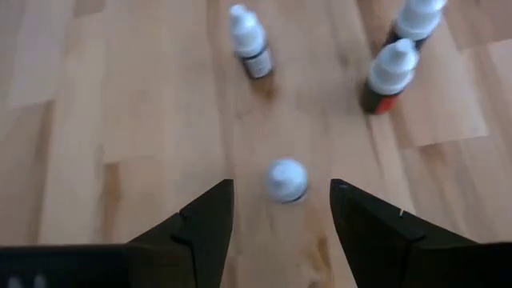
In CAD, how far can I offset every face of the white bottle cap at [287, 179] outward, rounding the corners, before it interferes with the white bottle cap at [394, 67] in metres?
0.050

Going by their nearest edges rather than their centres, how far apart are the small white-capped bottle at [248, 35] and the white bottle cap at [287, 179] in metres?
0.063

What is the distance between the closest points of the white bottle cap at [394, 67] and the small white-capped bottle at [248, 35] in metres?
0.053

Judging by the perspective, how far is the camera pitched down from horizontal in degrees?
71

